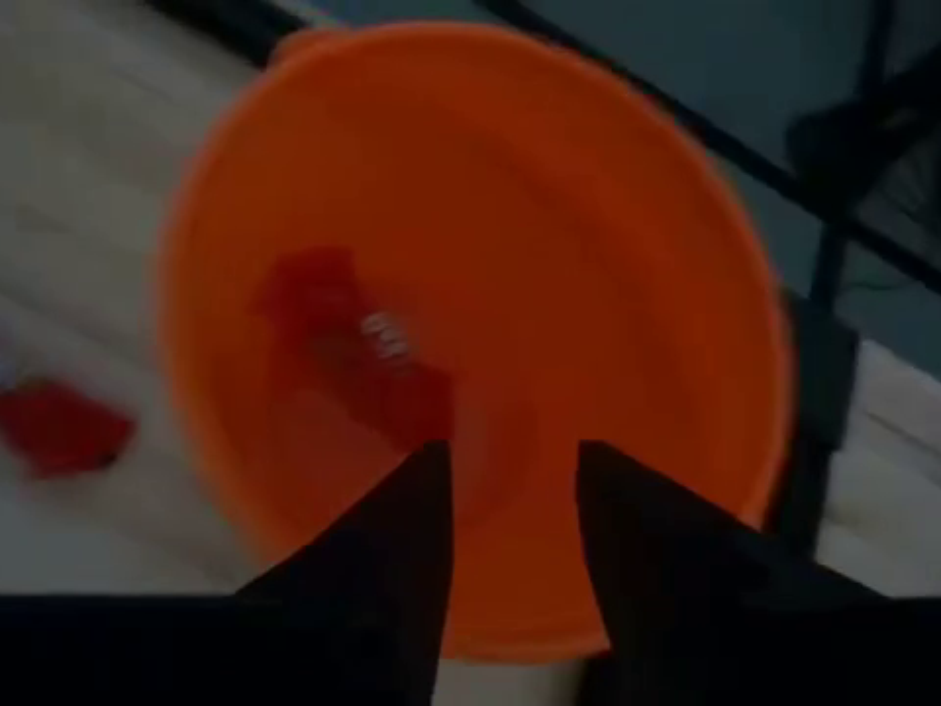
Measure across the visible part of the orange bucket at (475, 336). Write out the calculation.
Real size ≈ 14.4 cm
Edge pixels: (188, 181), (770, 494)
Apparent size = sqrt((770 - 188)^2 + (494 - 181)^2) = 661 px
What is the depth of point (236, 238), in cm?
15.2
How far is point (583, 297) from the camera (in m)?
0.20
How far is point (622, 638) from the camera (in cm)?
8.6
